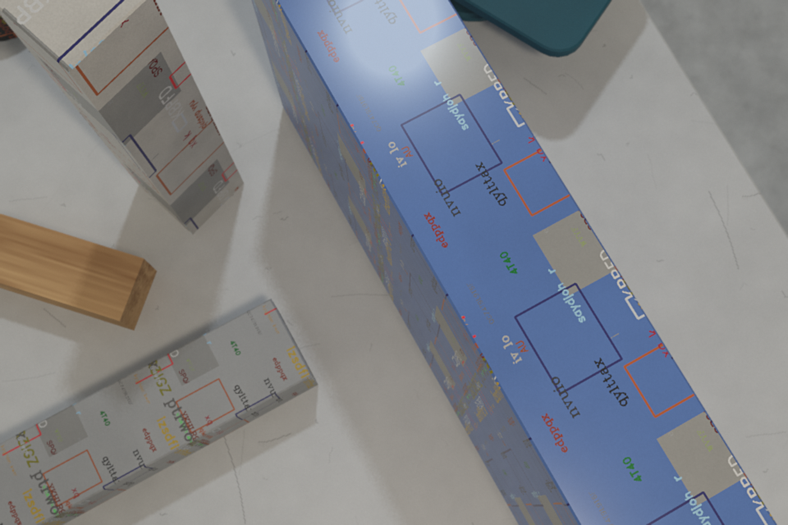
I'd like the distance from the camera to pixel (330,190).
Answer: 548 mm
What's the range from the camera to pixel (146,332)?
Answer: 531 mm
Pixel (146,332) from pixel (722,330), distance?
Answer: 307 mm
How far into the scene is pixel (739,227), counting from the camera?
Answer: 543 mm
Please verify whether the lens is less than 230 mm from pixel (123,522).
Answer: Nope
